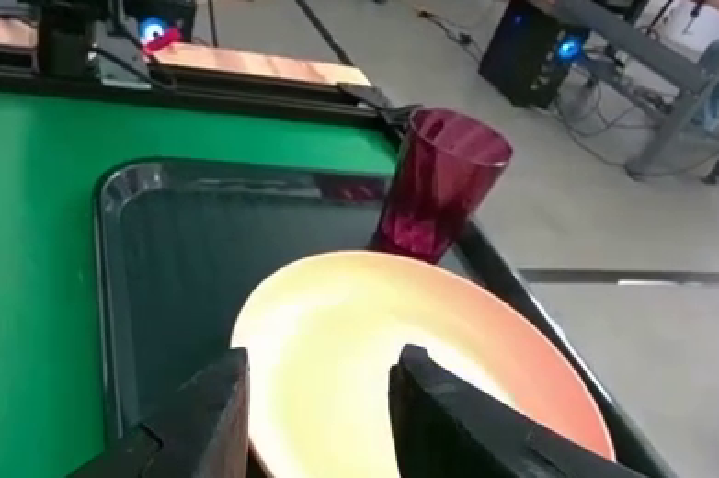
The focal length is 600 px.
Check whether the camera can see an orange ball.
no
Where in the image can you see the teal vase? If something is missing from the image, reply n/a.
n/a
